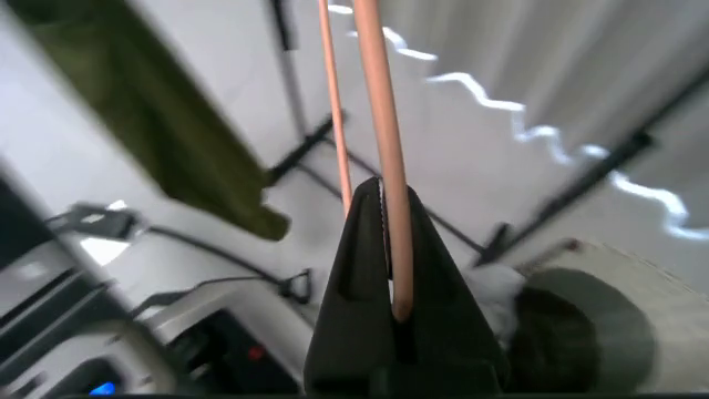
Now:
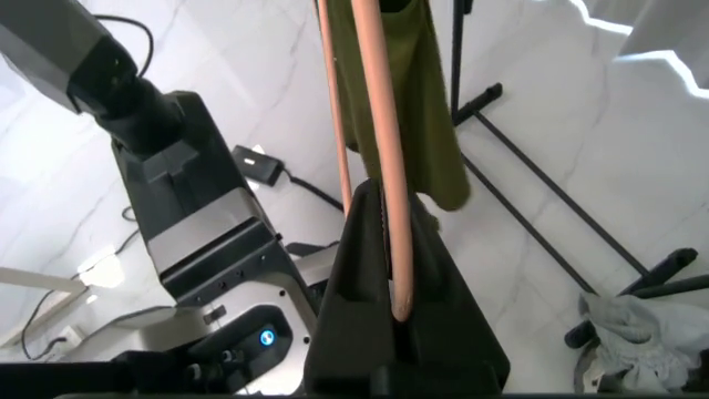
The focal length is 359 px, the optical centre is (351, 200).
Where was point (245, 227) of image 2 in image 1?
[60, 282]
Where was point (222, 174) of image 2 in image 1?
[22, 232]
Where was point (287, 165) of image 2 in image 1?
[141, 217]
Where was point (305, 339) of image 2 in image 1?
[146, 379]
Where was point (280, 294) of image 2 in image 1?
[114, 340]
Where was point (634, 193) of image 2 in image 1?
[460, 187]
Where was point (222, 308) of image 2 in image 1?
[41, 375]
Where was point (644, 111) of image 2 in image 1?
[455, 120]
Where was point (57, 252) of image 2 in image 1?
out of view
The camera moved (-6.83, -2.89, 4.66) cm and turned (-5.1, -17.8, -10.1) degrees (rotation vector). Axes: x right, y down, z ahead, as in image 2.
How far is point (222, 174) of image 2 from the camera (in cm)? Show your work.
In image 1: (22, 232)
Lens distortion: small
With the camera's turn undone = (22, 232) rotated by (5.1, 17.8, 10.1) degrees = (187, 158)
Shift in x = 187 - 222 = -35 px
Pixels from centre = 187 - 351 = -164 px
Depth = (focal length × move right - pixels from centre × move ahead) / shift = (359 × (-6.83) - (-164) × 4.66) / (-35) = (-2451.97 - (-764.24)) / (-35) = -1687.73 / (-35) = 48.2 cm
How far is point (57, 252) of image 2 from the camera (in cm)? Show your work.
In image 1: out of view, so can't triangulate
Depth ≈ 140.2 cm
